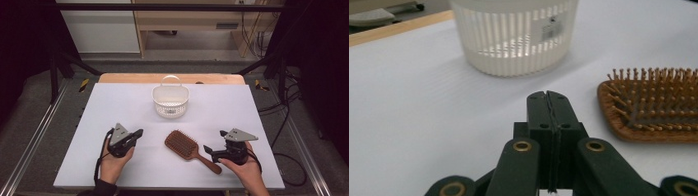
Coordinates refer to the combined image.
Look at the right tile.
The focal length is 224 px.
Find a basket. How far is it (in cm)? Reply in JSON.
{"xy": [512, 23], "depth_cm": 22.0}
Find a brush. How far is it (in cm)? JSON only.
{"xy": [672, 106], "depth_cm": 20.6}
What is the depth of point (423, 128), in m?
0.22
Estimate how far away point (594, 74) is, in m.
0.28
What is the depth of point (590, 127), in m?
0.22
